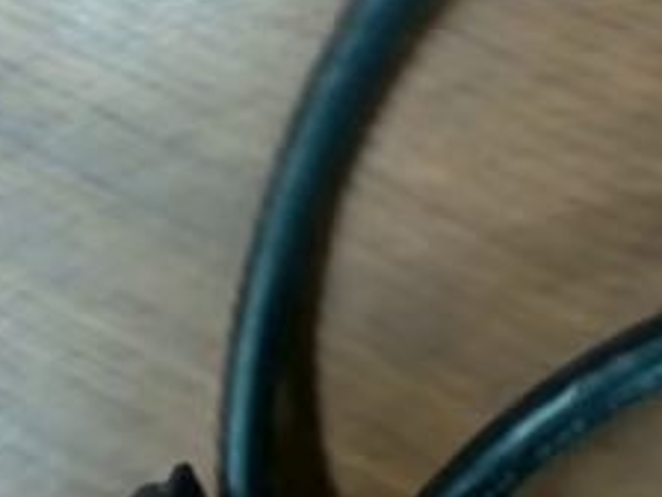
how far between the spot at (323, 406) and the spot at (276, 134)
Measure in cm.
approximately 2.9 centimeters

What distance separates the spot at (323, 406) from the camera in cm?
approximately 10.2 centimeters

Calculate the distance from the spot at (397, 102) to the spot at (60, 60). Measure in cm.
approximately 3.7 centimeters

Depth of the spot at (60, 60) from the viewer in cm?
approximately 10.2 centimeters

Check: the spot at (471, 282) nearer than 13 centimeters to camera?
yes

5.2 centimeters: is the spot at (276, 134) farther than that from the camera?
yes

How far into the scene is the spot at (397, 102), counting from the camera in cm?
approximately 9.5 centimeters

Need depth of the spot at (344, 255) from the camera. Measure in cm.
approximately 9.9 centimeters

